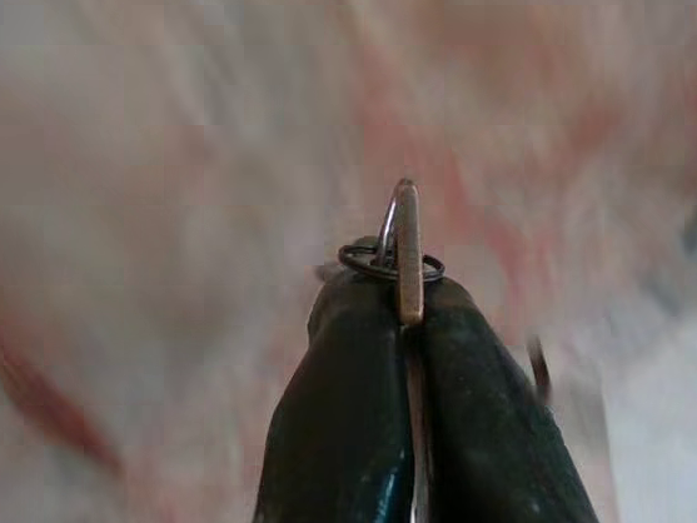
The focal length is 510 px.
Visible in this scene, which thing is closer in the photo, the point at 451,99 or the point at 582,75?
the point at 451,99

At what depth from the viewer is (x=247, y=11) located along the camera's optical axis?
149mm

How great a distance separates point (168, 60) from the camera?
14.5 cm

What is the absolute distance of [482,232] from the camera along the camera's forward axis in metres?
0.360

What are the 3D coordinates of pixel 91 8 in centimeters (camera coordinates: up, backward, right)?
(6.3, -12.6, -6.3)

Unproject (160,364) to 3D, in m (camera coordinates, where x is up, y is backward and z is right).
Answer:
(-0.048, -0.239, -0.088)

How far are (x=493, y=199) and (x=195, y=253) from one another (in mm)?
208

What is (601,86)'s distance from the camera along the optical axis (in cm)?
31.5

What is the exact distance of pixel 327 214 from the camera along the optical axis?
9.30 inches

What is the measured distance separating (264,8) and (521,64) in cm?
14.8

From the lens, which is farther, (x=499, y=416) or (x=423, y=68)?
(x=423, y=68)

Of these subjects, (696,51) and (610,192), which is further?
(610,192)

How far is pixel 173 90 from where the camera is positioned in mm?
152

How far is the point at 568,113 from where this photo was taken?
12.31 inches

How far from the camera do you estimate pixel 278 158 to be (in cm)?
19.5

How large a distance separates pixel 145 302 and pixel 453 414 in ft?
0.569

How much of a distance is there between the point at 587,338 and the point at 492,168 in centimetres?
71.4

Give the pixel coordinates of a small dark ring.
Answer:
(391,263)
